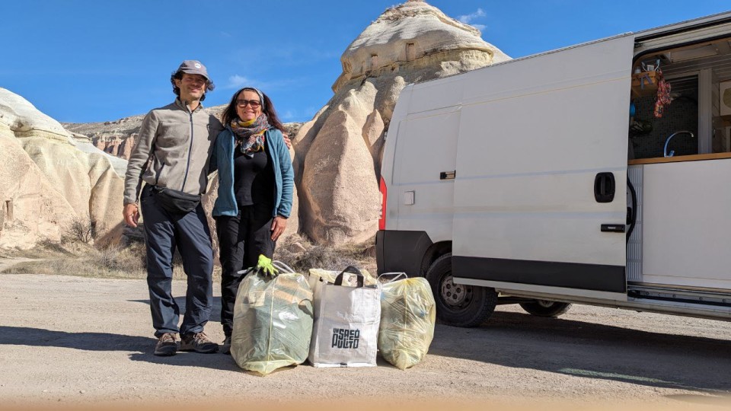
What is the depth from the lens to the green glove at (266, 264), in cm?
419.9
